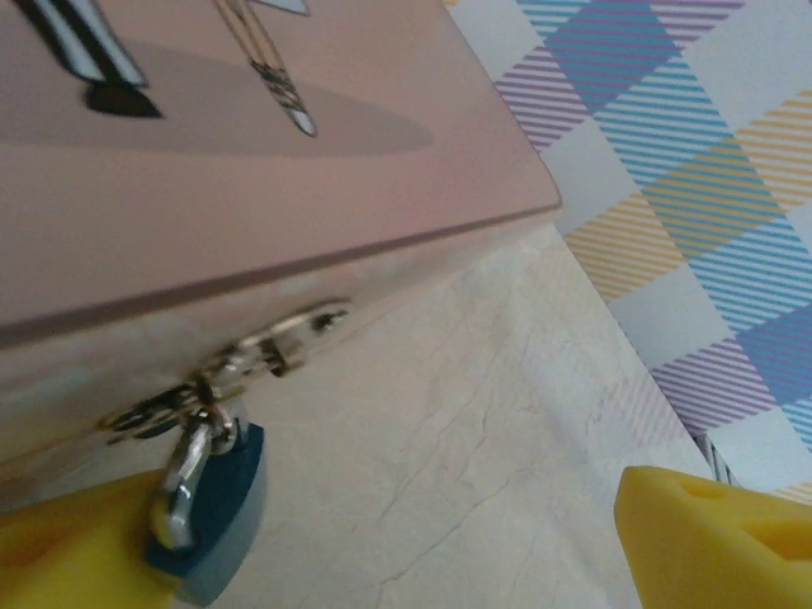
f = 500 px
camera to the padlock seen at (217,513) distance pls
Measure in centimeters. A rough figure will do. Just the number.
7
Sideways adjustment for the padlock seen at (217,513) (centimeters)? A rough figure will do. Just the number. Use signs: + is right.
-3
